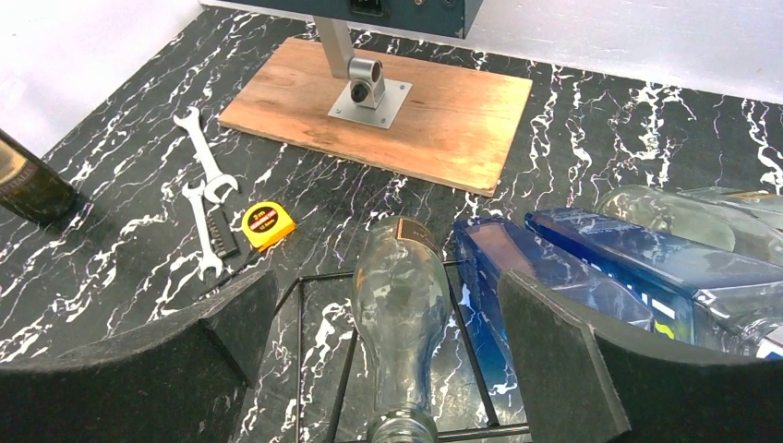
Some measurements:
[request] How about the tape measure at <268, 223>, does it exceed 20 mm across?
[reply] yes
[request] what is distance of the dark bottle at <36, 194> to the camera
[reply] 528 mm
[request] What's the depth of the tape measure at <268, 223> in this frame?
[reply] 500 mm
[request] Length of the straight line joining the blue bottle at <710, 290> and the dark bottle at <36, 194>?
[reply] 716 mm
